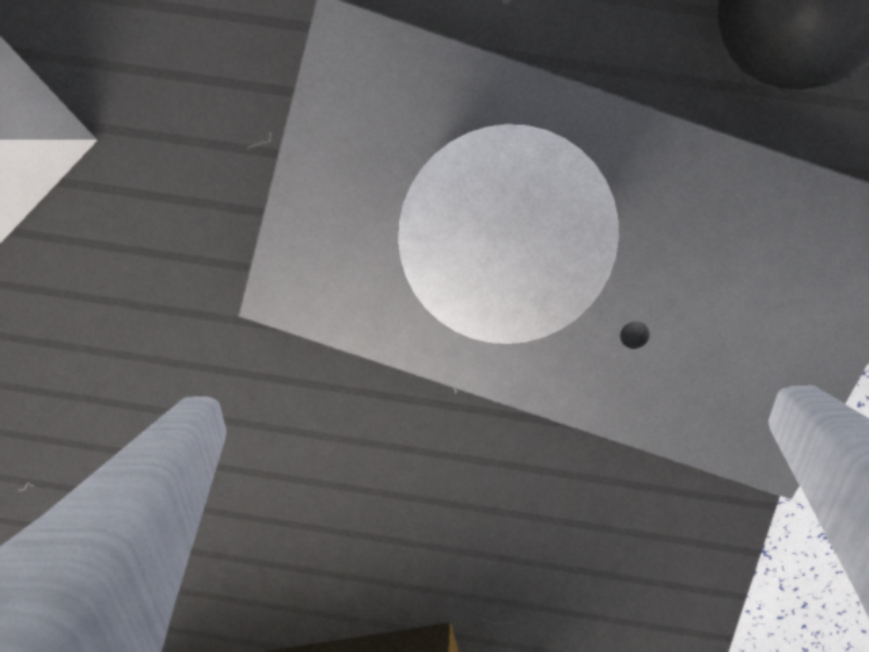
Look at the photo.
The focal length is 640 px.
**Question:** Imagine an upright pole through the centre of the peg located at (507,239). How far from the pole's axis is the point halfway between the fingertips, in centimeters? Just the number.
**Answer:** 2.6

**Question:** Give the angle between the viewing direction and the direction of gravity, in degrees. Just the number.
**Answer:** 16

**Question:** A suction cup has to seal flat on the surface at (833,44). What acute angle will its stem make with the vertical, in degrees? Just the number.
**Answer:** 37

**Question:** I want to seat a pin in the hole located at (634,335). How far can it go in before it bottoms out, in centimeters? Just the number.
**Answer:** 0.7

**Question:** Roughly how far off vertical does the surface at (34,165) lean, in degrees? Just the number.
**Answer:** 0

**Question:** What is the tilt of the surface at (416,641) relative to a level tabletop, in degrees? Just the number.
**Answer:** 90

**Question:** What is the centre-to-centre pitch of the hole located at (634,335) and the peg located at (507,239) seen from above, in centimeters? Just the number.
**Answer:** 5.0

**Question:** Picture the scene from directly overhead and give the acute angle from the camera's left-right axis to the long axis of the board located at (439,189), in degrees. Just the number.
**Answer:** 18

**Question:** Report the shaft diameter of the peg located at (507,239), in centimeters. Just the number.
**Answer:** 4.4

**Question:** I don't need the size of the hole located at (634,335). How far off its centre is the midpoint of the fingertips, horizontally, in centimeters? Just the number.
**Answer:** 4.1

